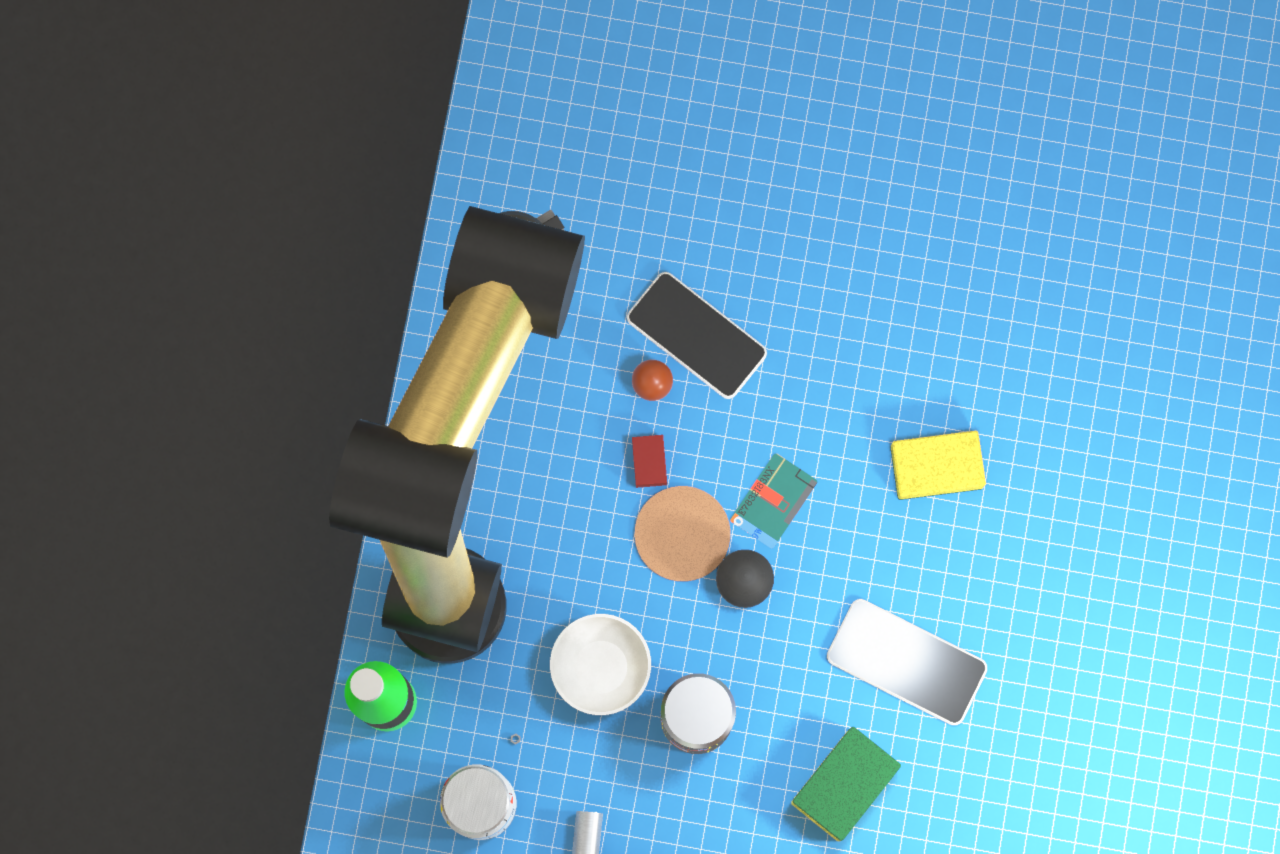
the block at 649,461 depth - 3.04 m
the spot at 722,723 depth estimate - 2.90 m
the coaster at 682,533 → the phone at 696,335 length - 0.21 m
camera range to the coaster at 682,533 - 3.04 m
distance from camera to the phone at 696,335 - 3.07 m
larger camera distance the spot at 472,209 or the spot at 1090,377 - the spot at 1090,377
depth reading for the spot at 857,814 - 2.96 m
